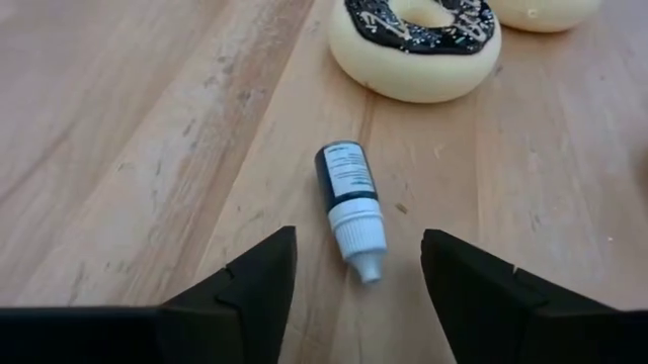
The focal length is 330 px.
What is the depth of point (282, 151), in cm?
13.4
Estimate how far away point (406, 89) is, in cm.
14.2
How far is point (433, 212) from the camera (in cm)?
12.5
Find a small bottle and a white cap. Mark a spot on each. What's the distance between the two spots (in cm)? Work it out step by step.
Small bottle: at (347, 186), depth: about 10.8 cm
White cap: at (354, 216), depth: about 10.3 cm
Difference in the image plane: about 1.0 cm
Depth difference = 10.8 - 10.3 = 0.5 cm
Distance = sqrt(difference in the image plane^2 + depth difference^2) = sqrt(1.0^2 + 0.5^2) = 1.1 cm
